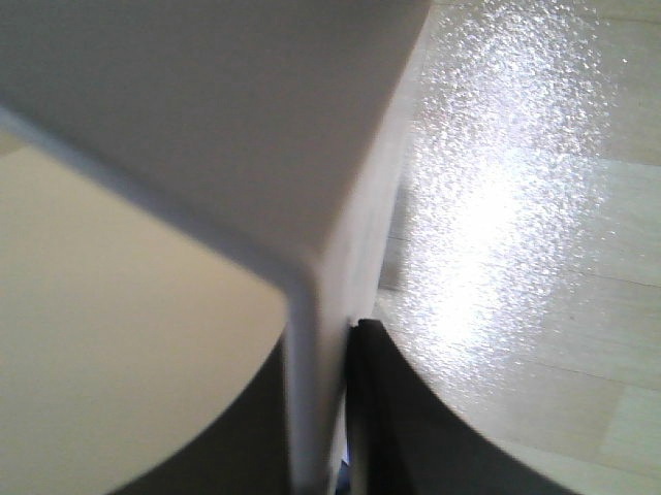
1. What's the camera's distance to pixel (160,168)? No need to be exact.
8 cm
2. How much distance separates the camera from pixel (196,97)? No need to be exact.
8 cm
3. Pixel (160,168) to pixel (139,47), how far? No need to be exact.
2 cm
